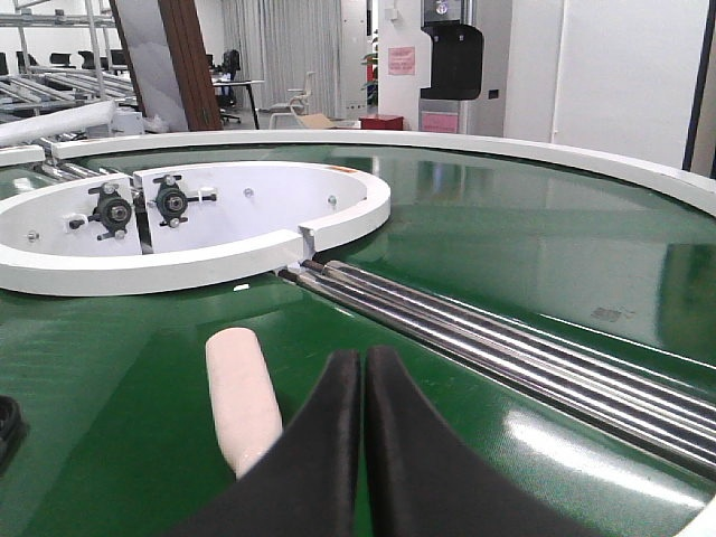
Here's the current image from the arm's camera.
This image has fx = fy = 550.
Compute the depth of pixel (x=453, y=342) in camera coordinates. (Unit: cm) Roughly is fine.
The range from the camera to pixel (x=453, y=342) is 51 centimeters.
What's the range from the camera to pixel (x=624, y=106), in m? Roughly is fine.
Seen from the camera, pixel (x=624, y=106) lies at a depth of 3.10 meters.
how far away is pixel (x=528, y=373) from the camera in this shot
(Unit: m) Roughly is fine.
In camera coordinates, pixel (x=528, y=373) has a depth of 0.46 meters.
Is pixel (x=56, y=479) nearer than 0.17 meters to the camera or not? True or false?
False.
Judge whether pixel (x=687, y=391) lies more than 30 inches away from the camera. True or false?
False.
